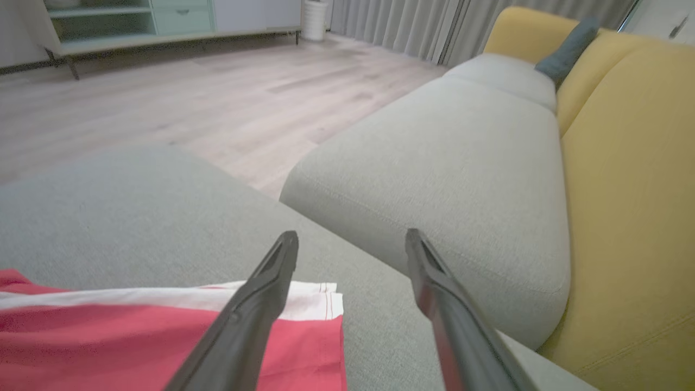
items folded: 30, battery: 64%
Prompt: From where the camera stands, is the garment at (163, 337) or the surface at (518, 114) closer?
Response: garment at (163, 337)

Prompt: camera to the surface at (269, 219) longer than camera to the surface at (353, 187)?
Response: Nope

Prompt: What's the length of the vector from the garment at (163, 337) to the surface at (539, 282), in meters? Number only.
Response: 0.484

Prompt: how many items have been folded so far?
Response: 30 items have been folded so far.

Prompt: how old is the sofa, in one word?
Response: unknown

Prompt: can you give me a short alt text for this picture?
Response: a gripper reaches toward a red and white cloth lying on a grey and yellow sofa.

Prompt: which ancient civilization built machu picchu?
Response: machu picchu was built by the inca.

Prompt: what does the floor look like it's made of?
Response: it looks like pale wood or wood-effect planks.

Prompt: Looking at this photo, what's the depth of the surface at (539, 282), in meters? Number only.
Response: 0.408

